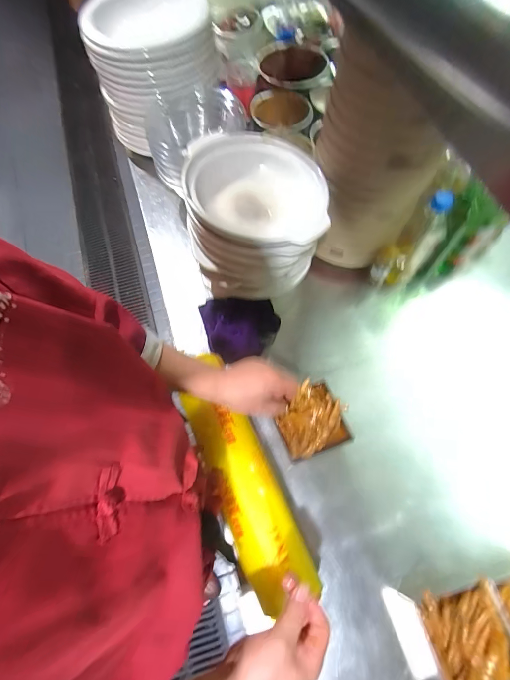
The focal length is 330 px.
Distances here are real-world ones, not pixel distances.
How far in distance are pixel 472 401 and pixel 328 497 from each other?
55.7cm

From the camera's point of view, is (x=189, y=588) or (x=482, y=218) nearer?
(x=189, y=588)

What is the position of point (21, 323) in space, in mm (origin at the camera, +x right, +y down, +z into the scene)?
(-182, -12, 249)

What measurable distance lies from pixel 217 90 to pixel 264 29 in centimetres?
75.9

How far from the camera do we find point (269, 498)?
495 mm

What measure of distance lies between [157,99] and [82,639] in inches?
39.15

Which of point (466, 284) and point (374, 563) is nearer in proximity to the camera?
point (374, 563)

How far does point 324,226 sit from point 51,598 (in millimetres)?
576

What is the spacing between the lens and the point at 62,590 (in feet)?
0.648

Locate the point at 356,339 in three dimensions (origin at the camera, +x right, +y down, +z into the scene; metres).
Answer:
(0.221, 0.003, 0.739)

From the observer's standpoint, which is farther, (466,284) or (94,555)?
(466,284)

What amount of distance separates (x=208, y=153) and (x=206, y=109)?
0.253m

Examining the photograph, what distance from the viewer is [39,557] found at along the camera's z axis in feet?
0.623

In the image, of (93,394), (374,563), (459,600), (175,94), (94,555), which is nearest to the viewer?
(94,555)

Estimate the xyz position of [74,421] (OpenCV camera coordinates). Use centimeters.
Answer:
(-13.8, 6.3, 24.0)

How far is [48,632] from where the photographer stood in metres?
0.182

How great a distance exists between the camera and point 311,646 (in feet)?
1.113

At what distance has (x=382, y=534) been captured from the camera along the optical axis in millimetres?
556

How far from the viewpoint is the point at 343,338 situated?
73.6cm

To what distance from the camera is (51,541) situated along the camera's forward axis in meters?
0.200

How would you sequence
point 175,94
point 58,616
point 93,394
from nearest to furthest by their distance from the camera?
point 58,616
point 93,394
point 175,94

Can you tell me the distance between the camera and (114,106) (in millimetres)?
851

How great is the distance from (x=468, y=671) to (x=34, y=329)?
68.5cm
